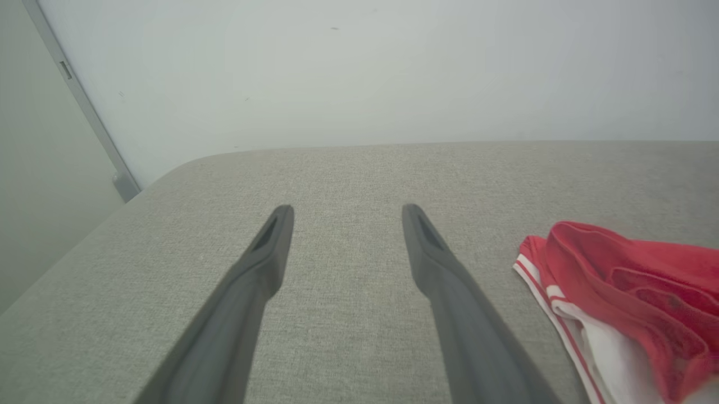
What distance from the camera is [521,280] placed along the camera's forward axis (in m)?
0.205

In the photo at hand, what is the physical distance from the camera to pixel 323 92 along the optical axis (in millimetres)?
568

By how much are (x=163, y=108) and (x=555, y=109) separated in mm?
857

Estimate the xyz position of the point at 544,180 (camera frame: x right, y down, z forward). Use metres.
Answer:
(0.209, -0.014, 0.307)

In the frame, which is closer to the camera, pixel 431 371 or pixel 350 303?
pixel 431 371

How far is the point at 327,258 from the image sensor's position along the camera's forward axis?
238 millimetres

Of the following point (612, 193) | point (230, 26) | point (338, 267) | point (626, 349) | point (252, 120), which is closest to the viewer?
point (626, 349)

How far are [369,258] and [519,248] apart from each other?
4.88 inches

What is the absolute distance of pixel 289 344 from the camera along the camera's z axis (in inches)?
7.15

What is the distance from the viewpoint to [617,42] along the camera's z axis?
46.4 cm

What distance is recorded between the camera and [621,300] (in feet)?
0.498

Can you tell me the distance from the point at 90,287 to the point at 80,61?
0.638 metres

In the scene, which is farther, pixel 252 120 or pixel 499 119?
pixel 252 120

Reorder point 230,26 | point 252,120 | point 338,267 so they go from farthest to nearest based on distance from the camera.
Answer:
point 252,120 > point 230,26 > point 338,267

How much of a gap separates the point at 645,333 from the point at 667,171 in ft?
0.923

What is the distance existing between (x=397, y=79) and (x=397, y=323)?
47.3cm

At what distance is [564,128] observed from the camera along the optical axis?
0.557 metres

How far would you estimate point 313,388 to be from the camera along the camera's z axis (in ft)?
0.528

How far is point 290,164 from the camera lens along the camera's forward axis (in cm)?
40.9

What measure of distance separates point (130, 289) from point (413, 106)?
0.527m

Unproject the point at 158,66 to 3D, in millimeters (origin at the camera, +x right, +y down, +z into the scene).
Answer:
(-433, -273, 571)

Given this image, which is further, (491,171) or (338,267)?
(491,171)

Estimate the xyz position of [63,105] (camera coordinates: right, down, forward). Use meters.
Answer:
(-0.664, -0.197, 0.575)
